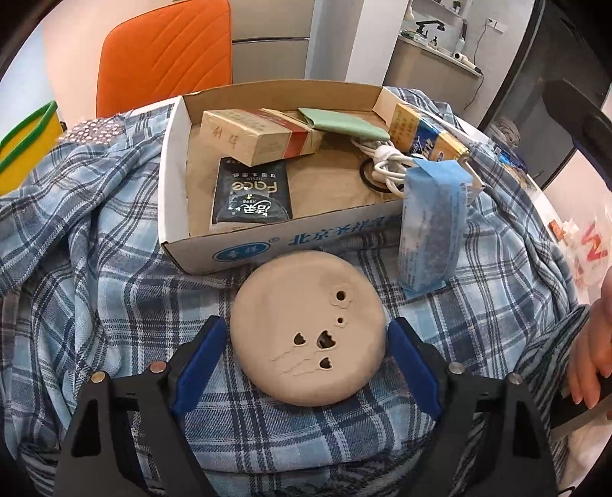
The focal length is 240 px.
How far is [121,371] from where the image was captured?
0.298 feet

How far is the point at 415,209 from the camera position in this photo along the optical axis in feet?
0.376

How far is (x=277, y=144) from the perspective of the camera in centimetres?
14.1

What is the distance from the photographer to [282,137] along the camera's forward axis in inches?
5.55

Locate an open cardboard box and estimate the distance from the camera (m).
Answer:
(244, 249), 0.119 m

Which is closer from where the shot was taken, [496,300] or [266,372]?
[266,372]

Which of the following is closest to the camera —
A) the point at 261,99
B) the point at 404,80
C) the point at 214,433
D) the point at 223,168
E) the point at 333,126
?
the point at 214,433

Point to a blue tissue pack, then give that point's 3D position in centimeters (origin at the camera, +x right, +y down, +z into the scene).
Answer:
[430, 226], at (6.6, -1.5, 11.2)

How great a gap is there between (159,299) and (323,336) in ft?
0.295

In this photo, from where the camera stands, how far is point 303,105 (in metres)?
0.229

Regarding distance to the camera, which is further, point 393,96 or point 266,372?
point 393,96

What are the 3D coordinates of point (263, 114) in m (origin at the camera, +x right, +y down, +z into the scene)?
(-0.033, -0.111, 0.160)

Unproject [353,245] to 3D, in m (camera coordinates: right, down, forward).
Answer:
(0.030, -0.006, 0.142)

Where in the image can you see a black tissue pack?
(251,195)

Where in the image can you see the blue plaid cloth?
(95, 267)

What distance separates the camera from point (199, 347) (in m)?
0.082

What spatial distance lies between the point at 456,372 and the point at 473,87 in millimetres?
1951

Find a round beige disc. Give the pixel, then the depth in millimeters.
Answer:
(308,328), 105 millimeters

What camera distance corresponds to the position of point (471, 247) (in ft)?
0.550

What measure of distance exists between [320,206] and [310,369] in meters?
0.112

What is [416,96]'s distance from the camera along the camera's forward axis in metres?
0.312

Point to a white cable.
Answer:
[386, 164]

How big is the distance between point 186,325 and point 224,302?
1.05 inches
